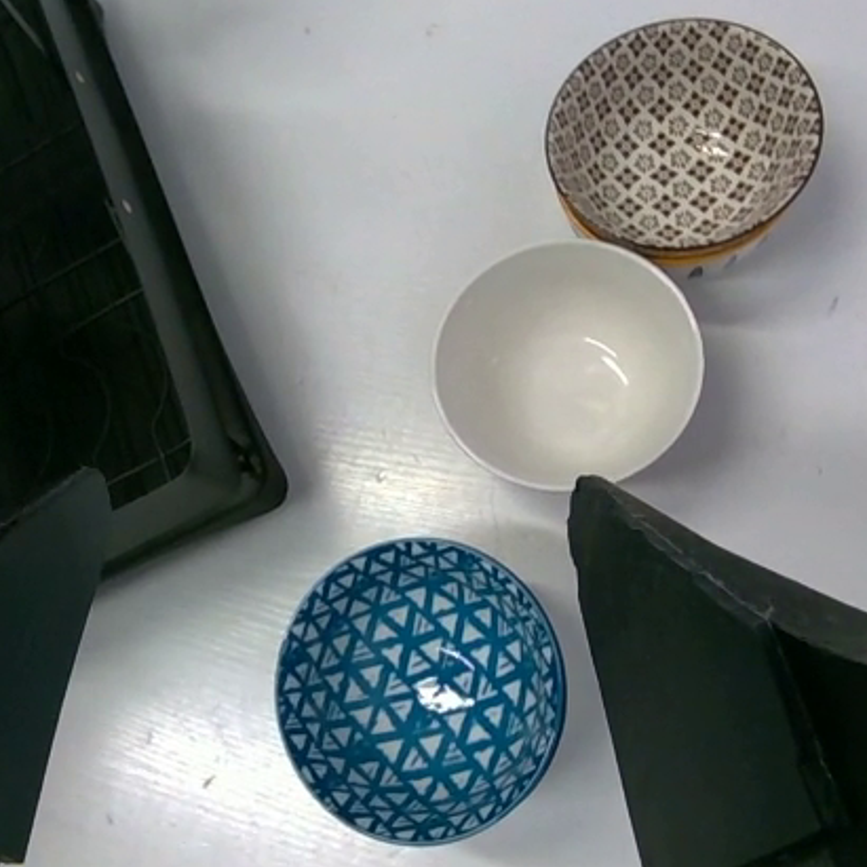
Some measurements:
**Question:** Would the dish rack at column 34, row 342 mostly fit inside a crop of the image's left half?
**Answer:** yes

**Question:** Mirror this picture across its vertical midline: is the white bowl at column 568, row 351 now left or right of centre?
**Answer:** left

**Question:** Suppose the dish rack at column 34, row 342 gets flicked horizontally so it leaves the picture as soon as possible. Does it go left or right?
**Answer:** left

